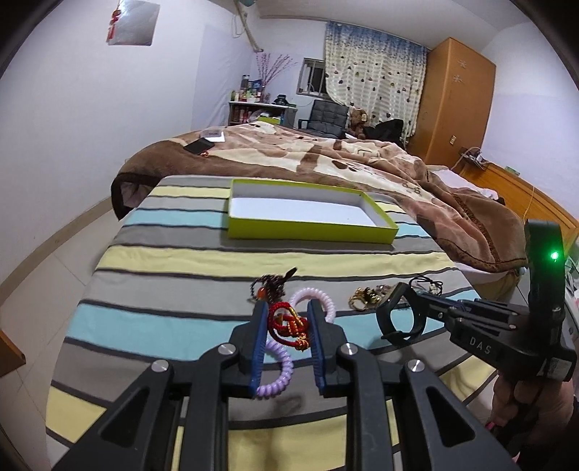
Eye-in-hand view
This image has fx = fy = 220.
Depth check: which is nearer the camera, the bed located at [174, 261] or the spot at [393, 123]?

The bed located at [174, 261].

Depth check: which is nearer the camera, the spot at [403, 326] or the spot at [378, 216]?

The spot at [403, 326].

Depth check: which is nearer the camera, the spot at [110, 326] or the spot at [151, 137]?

The spot at [110, 326].

